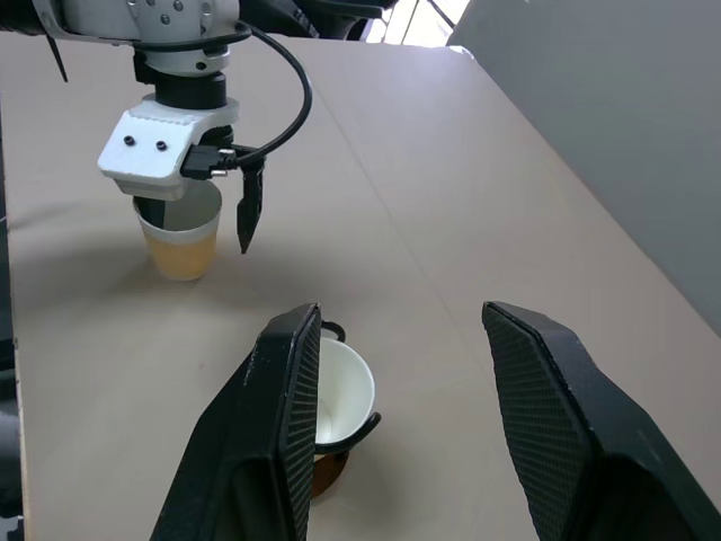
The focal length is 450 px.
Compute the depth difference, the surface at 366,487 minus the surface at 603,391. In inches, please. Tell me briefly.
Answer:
Close to 11.8 inches.
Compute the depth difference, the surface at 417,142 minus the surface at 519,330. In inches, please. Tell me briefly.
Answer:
Close to 23.8 inches.
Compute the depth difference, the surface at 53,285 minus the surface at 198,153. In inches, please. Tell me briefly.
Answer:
Close to 4.7 inches.
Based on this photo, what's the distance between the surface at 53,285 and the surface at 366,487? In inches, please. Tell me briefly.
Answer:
Estimated: 12.7 inches.
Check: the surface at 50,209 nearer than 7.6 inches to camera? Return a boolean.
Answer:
false
